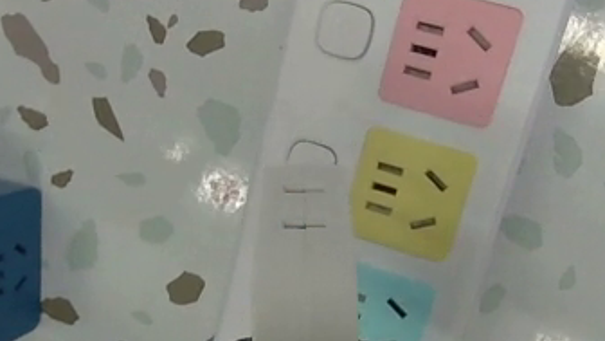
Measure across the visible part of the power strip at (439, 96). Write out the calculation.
True size ≈ 7.6 cm
Opposite edges: (286, 46), (530, 127)
Size in the image = √((530 - 286)² + (127 - 46)²) = 257 px
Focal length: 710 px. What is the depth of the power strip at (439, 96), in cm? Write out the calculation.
Distance from the camera = focal length × true size / size in the image = 710 × 7.6 / 257 = 21.0 cm
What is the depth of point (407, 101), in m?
0.21
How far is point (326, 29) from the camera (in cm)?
20.8
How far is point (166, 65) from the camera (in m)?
0.25
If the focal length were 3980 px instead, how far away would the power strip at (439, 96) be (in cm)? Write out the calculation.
Distance from the camera = focal length × true size / size in the image = 3980 × 7.6 / 257 = 117.7 cm
